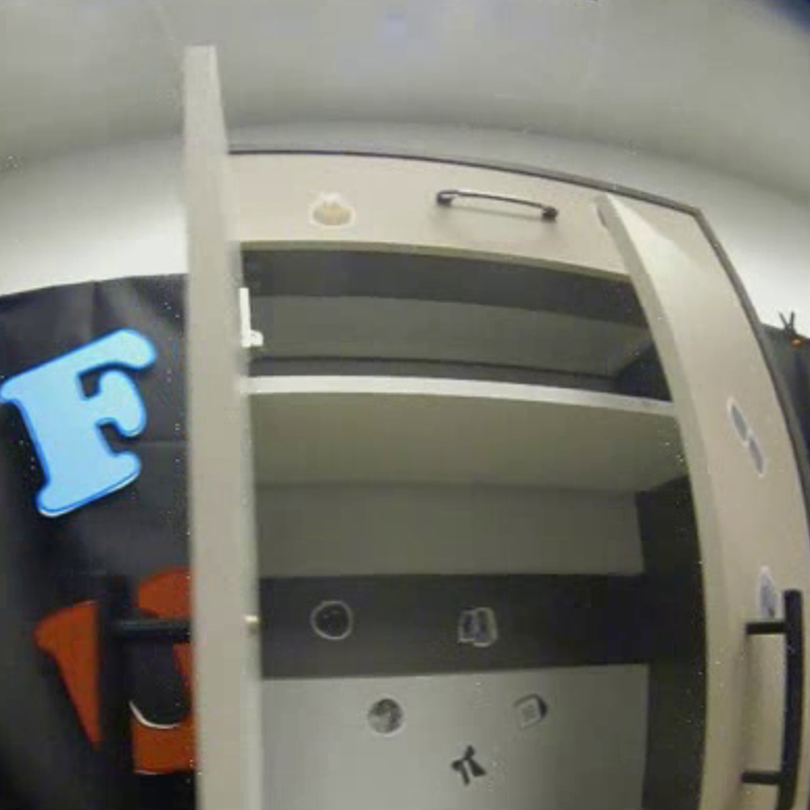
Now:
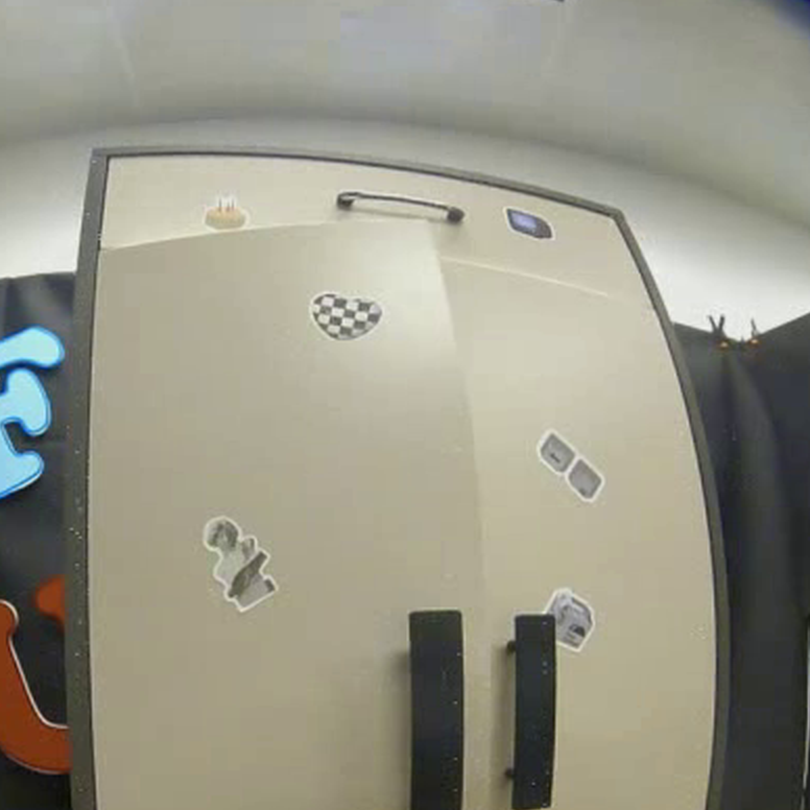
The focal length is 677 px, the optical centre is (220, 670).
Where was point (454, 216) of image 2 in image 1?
[548, 214]
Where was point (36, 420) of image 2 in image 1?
[131, 421]
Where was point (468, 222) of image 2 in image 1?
[562, 220]
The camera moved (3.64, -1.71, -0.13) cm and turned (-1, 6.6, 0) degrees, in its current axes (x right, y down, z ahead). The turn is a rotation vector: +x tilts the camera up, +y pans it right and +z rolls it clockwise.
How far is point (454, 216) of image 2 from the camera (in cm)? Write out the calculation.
In image 1: (548, 214)
Lens distortion: too large to triangulate
Depth by eye ≈ 43.2 cm
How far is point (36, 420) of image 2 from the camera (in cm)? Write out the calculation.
In image 1: (131, 421)
Lens distortion: too large to triangulate
Depth by eye ≈ 102.7 cm
